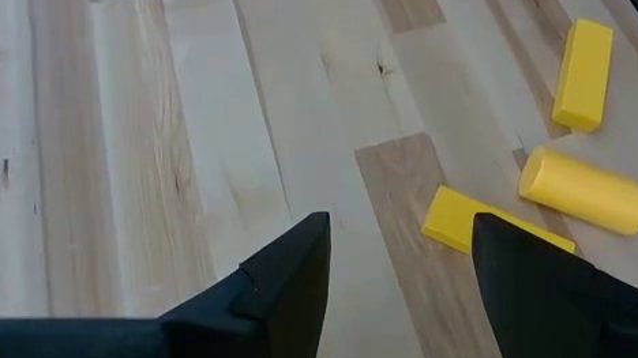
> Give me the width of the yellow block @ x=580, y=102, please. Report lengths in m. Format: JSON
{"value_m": 0.028}
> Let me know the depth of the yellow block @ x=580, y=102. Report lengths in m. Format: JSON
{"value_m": 0.262}
